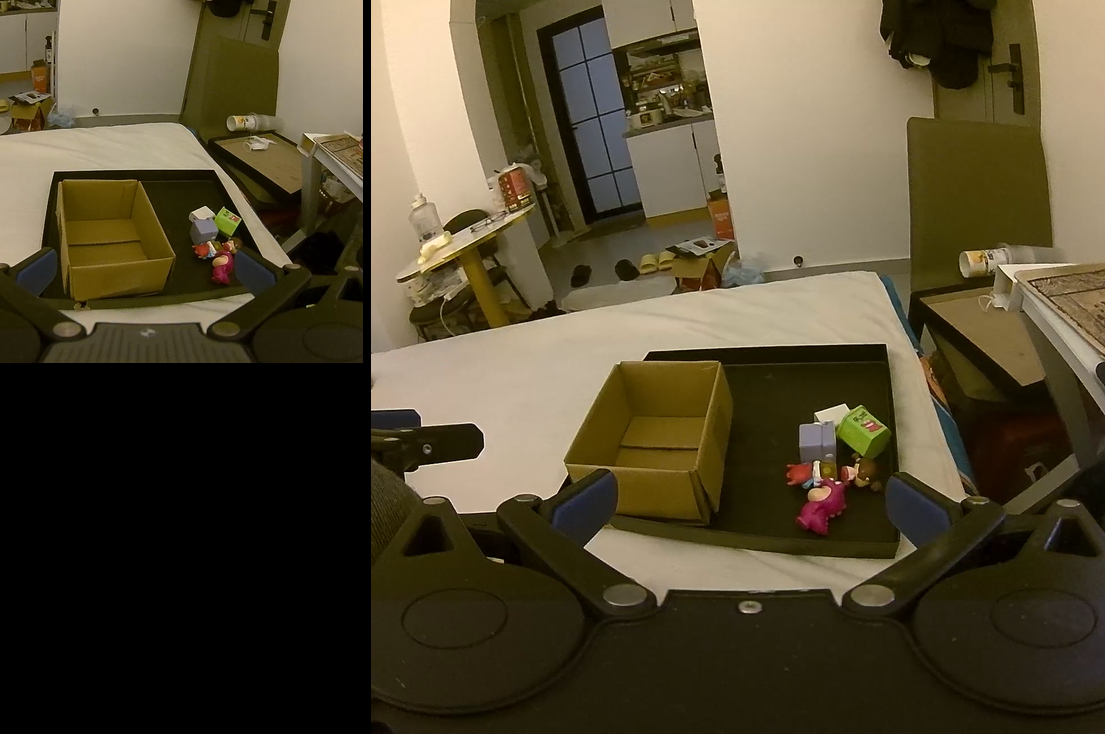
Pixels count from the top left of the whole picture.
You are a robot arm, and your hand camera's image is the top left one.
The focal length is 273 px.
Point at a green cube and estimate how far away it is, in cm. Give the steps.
Location: (228, 221)
Endpoints: (219, 233), (232, 212)
Size in pixels = √((232 - 219)² + (233 - 212)²) = 25 px
True size ≈ 5.1 cm
Depth = focal length × true size / size in pixels = 273 × 5.1 / 25 = 55.7 cm
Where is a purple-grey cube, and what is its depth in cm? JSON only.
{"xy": [203, 230], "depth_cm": 52.2}
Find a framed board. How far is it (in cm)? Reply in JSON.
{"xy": [264, 160], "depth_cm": 89.0}
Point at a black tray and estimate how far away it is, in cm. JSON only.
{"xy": [180, 196], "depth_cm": 65.8}
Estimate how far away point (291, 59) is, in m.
0.982
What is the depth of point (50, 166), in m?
0.691
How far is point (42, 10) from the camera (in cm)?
215.5
